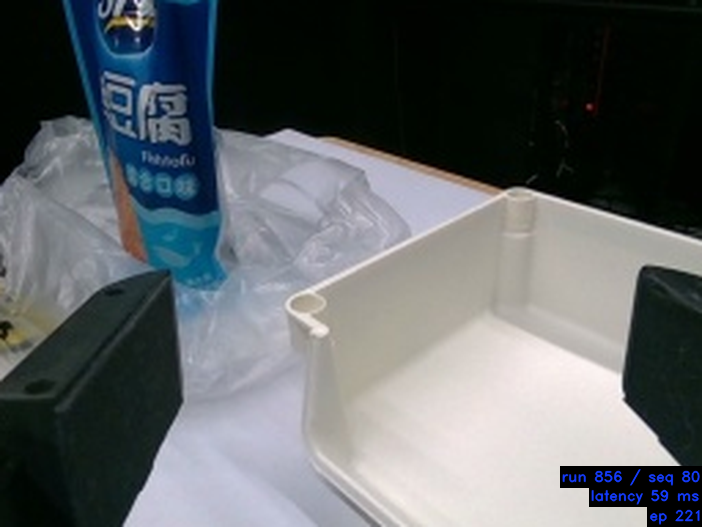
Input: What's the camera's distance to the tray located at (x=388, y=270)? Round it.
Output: 32cm
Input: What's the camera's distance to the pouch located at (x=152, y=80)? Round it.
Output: 34cm
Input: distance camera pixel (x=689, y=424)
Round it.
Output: 8cm
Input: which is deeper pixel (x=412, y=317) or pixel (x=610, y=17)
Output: pixel (x=610, y=17)
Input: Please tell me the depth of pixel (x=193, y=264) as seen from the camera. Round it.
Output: 39cm
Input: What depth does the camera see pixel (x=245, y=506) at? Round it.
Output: 28cm
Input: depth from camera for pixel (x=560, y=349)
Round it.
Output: 37cm
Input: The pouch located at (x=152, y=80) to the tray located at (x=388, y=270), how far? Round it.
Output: 17cm
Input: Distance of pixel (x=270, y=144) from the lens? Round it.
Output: 47cm
